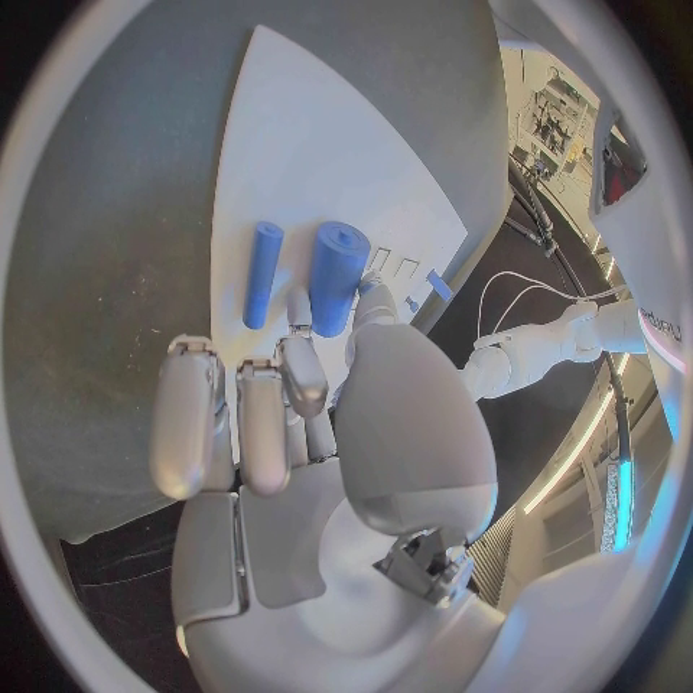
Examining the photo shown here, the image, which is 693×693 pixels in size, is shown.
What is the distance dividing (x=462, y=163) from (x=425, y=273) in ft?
0.443

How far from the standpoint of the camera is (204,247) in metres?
0.079

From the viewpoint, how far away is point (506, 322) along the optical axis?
552 millimetres

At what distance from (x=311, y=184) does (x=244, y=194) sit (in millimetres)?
35

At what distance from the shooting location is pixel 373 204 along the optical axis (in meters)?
0.124

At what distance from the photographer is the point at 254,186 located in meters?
0.073

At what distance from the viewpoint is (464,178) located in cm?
17.6

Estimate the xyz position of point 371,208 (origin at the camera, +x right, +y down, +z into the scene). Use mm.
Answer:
(23, -78, 126)

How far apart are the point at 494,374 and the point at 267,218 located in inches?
17.52

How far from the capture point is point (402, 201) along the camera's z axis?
5.50 inches

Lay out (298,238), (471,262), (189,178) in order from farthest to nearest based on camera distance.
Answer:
(471,262)
(298,238)
(189,178)

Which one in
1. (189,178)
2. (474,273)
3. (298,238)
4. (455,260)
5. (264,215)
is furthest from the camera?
(474,273)

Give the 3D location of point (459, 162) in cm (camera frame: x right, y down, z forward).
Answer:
(13.0, -15.9, 15.2)

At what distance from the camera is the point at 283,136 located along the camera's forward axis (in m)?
0.065

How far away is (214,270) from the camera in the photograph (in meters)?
0.086

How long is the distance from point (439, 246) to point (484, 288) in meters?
0.518

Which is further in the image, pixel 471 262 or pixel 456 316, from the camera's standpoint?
pixel 456 316

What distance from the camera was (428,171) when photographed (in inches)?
5.29

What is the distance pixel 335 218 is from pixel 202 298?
3.49 inches

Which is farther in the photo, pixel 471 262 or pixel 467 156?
pixel 471 262

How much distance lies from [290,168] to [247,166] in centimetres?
2.1

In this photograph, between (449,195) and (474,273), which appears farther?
(474,273)

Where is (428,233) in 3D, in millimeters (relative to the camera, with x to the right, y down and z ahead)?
(102, -104, 199)
